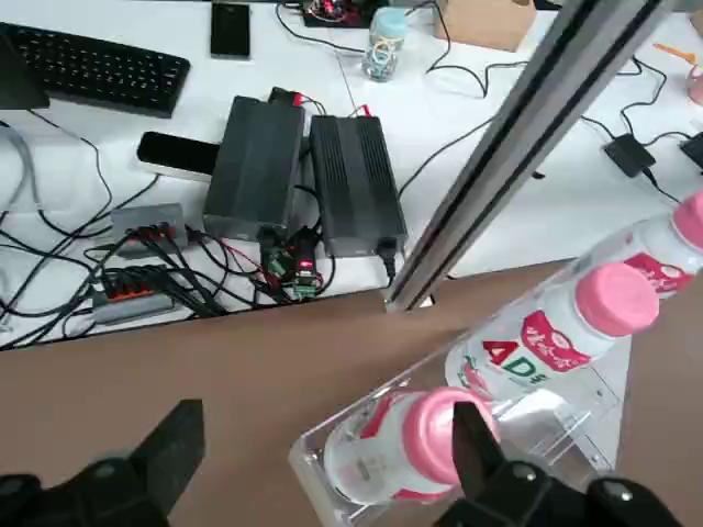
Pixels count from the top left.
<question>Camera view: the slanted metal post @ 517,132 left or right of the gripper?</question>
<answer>Right</answer>
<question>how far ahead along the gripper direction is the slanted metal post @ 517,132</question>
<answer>About 18.1 cm</answer>
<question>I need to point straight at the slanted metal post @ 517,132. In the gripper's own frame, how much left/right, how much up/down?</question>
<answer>Right: 12.8 cm and up: 13.2 cm</answer>
